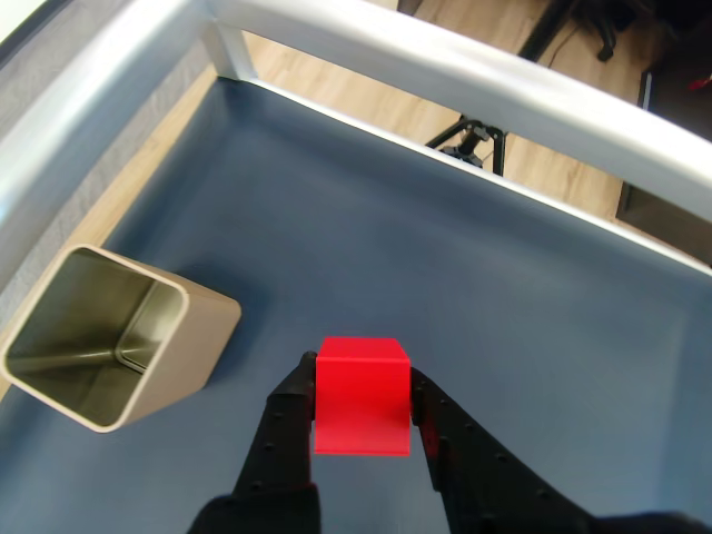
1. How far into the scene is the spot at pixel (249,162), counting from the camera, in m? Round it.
0.22
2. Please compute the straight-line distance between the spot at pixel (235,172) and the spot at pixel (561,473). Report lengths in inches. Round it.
13
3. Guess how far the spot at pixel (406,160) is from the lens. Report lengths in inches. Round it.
9
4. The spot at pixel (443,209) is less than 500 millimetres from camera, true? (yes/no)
yes
